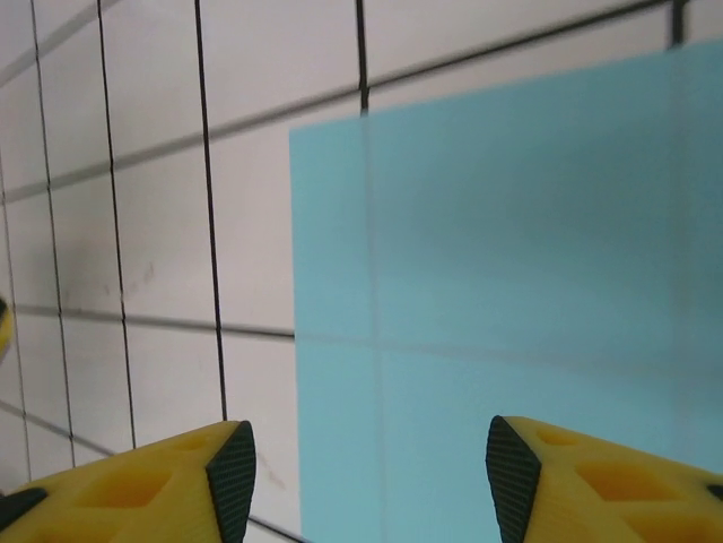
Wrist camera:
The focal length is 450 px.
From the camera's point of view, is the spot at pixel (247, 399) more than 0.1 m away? yep
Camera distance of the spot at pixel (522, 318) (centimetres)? 14.5 cm
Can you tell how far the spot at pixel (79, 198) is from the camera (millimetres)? 316 mm
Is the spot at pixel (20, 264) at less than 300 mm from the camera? nope
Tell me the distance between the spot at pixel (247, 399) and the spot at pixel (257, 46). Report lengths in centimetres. 17.0 cm
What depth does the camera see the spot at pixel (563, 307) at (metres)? 0.137 m
